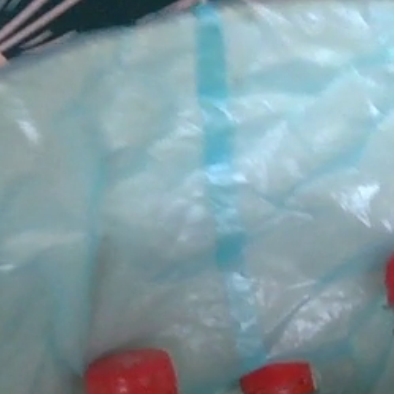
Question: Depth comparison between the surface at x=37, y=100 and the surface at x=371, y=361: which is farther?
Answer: The surface at x=371, y=361.

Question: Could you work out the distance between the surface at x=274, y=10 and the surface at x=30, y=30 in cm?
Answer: About 12.0 cm.

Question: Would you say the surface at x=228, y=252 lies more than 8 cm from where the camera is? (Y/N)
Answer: Y.

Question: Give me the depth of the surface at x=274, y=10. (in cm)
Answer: About 16.0 cm.

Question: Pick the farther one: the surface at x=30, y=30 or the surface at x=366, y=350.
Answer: The surface at x=30, y=30.

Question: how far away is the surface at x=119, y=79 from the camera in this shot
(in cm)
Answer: About 15.8 cm.

